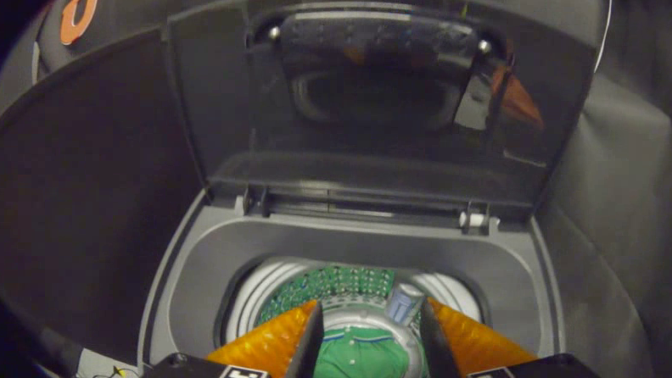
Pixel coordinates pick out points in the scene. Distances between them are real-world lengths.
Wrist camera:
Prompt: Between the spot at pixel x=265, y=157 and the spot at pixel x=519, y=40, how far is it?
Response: Looks like 25.6 centimetres.

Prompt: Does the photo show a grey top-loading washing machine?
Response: yes

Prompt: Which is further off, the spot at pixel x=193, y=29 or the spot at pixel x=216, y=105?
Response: The spot at pixel x=216, y=105.

